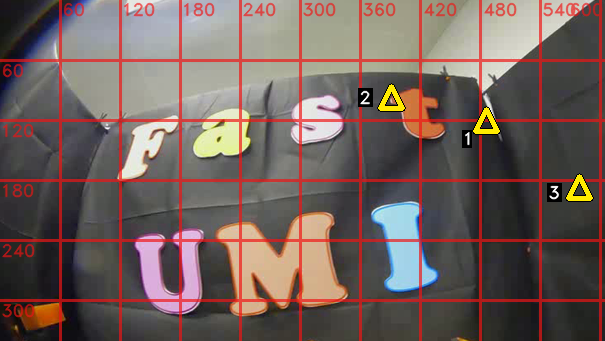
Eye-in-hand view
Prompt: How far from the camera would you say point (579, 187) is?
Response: ~582 mm.

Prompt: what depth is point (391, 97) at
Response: ~1073 mm.

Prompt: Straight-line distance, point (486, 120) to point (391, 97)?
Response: ~459 mm.

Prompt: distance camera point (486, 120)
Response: ~1047 mm.

